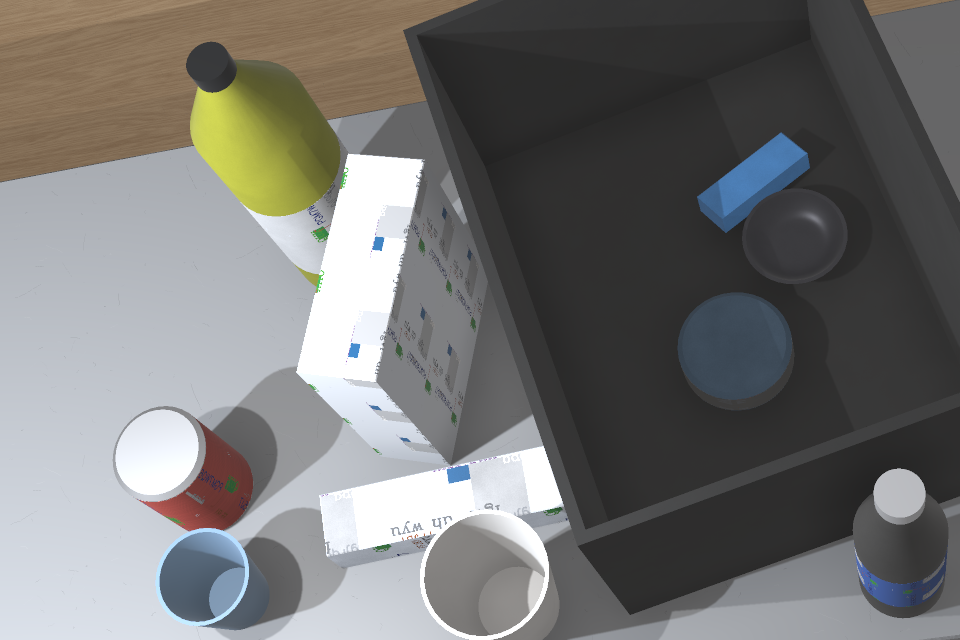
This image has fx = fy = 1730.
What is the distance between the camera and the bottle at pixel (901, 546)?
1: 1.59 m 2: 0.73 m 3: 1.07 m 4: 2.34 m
3

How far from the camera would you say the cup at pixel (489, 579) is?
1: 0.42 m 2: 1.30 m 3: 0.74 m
2

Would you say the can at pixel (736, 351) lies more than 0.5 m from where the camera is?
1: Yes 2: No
1

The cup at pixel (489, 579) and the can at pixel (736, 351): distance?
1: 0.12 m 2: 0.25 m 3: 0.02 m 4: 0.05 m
2

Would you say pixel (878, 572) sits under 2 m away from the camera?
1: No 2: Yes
2

